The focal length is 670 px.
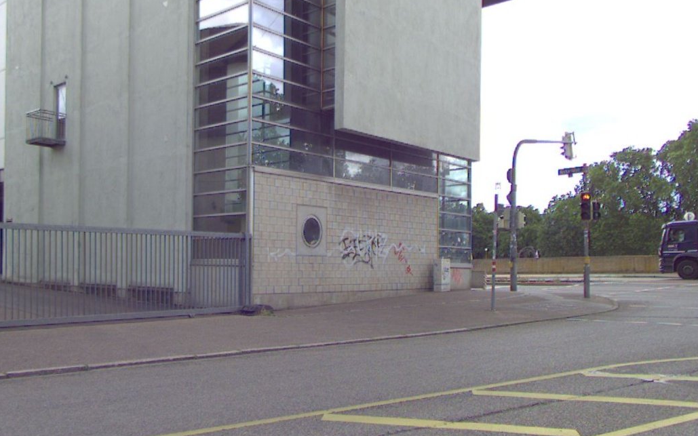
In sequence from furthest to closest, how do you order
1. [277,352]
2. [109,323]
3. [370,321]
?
[370,321], [109,323], [277,352]

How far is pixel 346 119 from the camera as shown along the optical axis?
19.2 metres

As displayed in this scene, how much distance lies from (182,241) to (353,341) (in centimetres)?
871

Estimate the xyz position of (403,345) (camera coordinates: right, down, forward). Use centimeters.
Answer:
(86, 199, 1100)

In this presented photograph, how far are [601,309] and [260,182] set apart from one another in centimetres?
905

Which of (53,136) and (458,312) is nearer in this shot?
(458,312)

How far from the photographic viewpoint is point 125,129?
811 inches

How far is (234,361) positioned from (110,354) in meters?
2.09

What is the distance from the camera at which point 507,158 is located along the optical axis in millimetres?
27664

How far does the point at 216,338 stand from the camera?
1136 centimetres

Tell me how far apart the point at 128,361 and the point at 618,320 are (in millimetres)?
10237

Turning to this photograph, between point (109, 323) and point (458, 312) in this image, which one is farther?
point (458, 312)

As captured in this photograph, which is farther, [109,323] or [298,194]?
[298,194]

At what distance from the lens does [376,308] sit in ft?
55.2

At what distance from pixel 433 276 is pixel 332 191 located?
5.77 m

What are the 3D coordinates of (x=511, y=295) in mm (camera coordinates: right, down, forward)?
(4647, 2208, 20282)

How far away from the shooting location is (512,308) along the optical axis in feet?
57.6

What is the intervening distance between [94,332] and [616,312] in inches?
470

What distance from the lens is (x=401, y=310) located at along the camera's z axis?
1675 cm

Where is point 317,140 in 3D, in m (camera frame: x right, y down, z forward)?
(-1.00, -2.21, 20.02)

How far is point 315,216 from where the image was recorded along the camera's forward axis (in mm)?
19588

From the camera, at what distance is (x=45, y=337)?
10.6 m

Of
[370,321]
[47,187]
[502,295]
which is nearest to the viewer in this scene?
[370,321]
